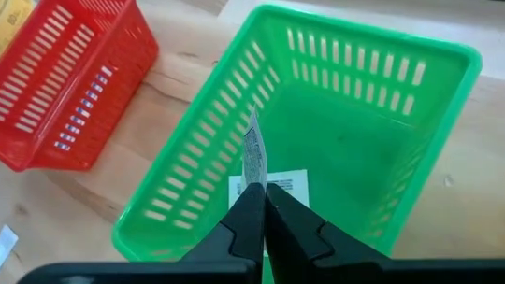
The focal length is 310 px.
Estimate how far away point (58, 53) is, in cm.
28.5
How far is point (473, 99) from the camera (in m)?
0.17
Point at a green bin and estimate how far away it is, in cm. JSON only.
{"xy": [382, 75], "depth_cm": 15.6}
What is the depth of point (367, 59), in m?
0.15
